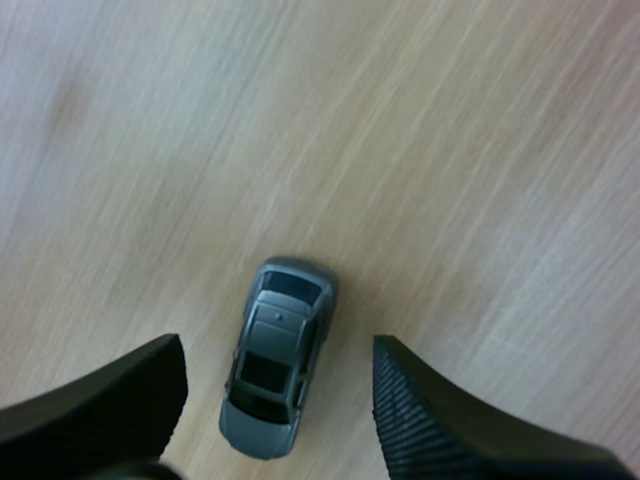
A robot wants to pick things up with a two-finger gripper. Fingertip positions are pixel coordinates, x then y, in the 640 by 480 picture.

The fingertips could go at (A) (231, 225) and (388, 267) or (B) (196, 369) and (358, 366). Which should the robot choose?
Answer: B

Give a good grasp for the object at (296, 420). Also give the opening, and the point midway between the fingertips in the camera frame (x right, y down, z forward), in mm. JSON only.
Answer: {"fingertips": [[212, 332], [348, 375]], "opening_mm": 49, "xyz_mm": [-14, 37, 131]}

